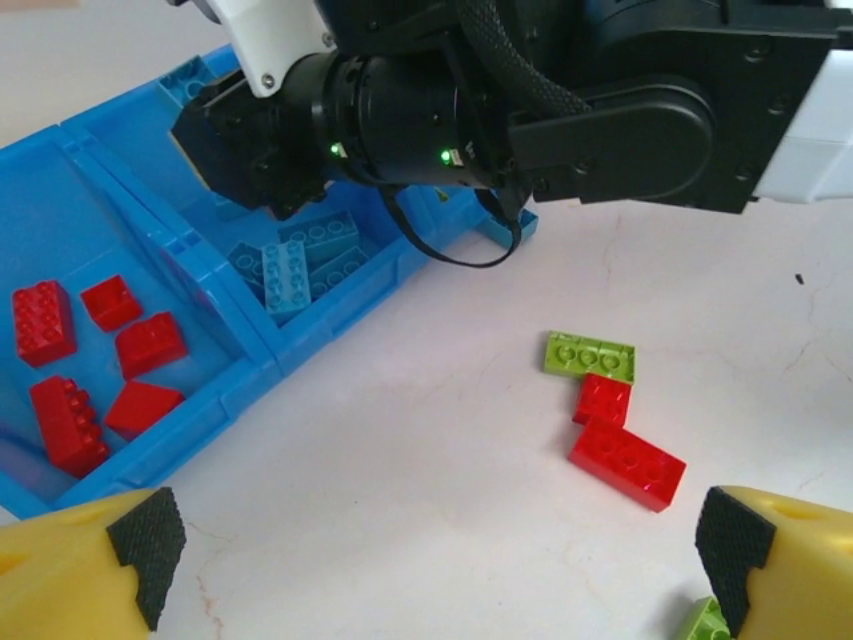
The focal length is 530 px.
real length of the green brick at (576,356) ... 6 cm
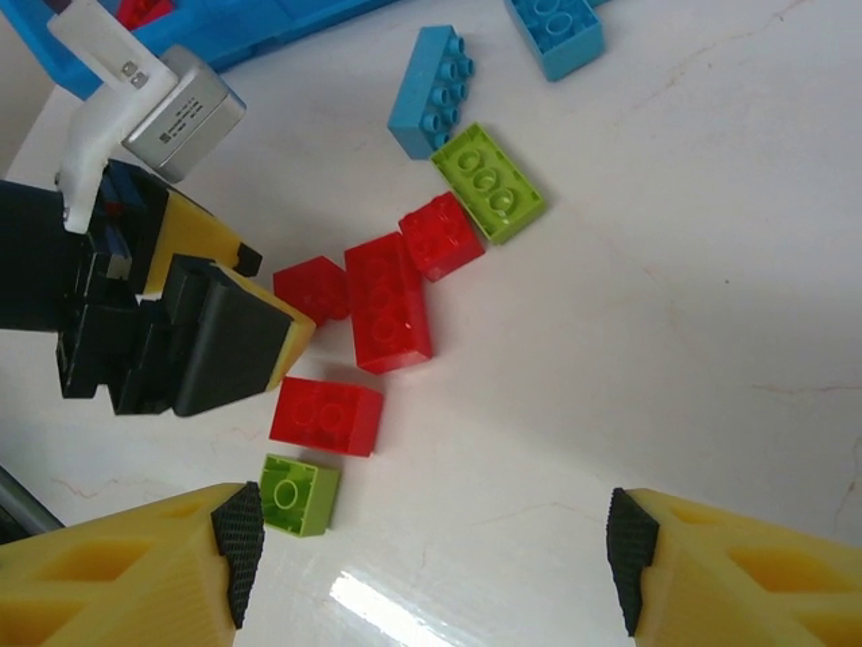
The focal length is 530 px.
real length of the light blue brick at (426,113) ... 7 cm
